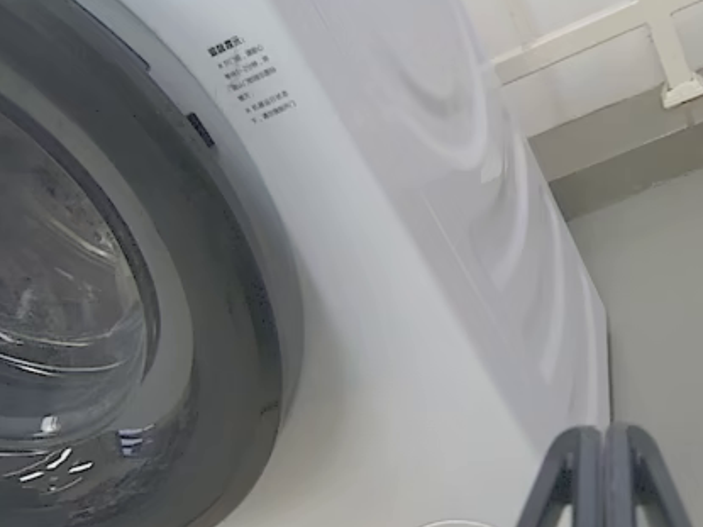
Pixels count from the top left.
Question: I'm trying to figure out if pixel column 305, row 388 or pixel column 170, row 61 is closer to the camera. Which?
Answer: pixel column 170, row 61

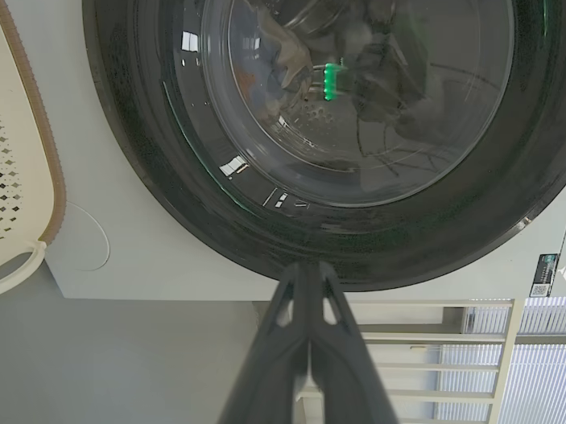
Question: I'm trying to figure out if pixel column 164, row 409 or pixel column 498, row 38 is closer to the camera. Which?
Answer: pixel column 498, row 38

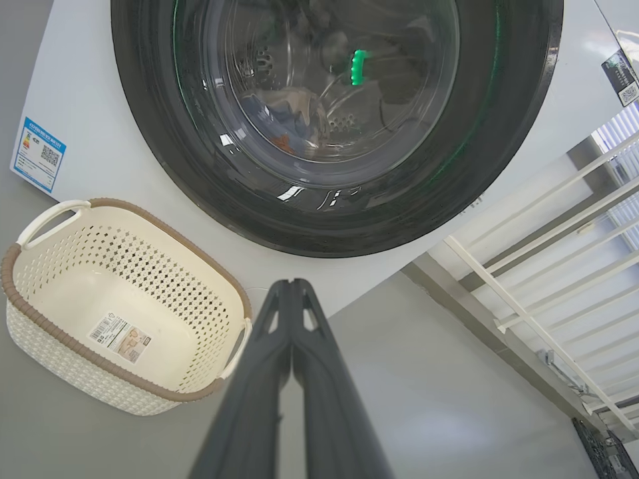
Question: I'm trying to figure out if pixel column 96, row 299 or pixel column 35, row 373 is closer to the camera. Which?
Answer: pixel column 35, row 373

